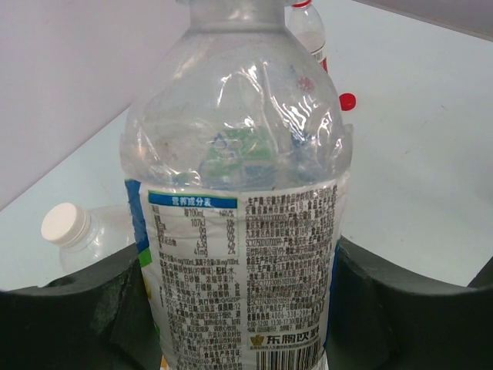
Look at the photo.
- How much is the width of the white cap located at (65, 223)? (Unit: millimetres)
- Around 42 millimetres.
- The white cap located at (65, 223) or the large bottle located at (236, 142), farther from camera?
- The white cap.
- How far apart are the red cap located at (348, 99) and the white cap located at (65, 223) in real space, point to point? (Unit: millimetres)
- Around 471 millimetres.
